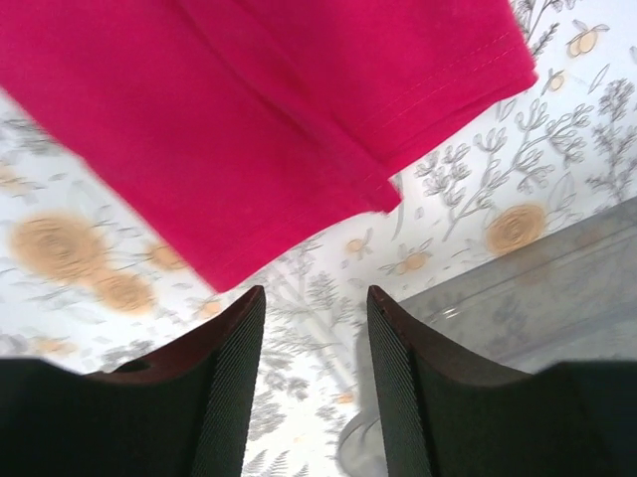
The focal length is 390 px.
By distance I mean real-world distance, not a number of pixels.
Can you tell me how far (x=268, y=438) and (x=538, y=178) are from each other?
0.963 feet

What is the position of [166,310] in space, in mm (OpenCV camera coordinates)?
(-94, 42, 242)

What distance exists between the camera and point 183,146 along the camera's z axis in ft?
0.602

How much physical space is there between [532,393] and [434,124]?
0.554 feet

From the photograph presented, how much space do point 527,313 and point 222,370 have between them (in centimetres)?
27.1

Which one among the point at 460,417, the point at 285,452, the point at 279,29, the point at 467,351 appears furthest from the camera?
the point at 285,452

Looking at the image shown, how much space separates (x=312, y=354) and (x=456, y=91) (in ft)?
0.641

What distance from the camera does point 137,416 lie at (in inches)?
1.96

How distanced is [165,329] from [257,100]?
0.518 ft

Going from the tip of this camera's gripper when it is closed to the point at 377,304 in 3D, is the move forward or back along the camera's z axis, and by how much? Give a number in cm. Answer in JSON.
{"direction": "back", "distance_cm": 2.9}

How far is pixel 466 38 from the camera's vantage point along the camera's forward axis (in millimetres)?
168

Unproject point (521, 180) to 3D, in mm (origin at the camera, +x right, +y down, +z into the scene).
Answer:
(116, -36, 223)

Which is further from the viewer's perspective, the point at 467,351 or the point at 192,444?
the point at 467,351

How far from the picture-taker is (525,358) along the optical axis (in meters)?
0.320

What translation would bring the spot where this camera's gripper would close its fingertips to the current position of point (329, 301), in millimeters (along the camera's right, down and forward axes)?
(9, 19, 107)

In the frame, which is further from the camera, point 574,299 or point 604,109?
point 574,299

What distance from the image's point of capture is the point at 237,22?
6.20 inches

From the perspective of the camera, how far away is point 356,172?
195mm

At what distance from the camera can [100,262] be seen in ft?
0.707

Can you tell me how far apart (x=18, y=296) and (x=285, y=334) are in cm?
15.9

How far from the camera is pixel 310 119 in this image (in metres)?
0.177

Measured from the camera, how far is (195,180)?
194 millimetres

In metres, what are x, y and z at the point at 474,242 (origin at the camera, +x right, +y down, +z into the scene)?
(0.098, 0.000, 0.246)

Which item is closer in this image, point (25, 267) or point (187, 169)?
point (187, 169)

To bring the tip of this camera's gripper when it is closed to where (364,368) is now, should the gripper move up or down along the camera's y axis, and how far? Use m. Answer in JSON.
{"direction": "down", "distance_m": 0.078}

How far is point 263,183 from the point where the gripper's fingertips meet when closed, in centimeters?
7.5

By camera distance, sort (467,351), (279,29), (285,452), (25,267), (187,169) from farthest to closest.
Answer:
(285,452), (25,267), (187,169), (279,29), (467,351)
